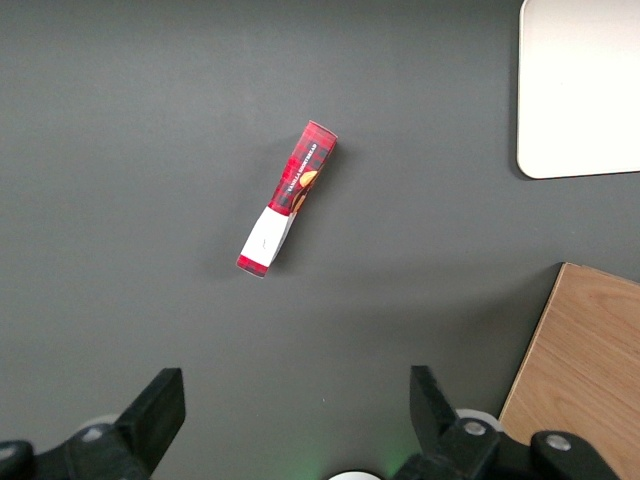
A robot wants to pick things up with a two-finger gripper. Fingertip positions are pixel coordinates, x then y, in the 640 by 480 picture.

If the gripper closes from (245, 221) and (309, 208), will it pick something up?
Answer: Yes

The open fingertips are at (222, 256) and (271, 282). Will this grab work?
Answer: No

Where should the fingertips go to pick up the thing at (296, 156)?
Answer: [[267, 191], [303, 210]]

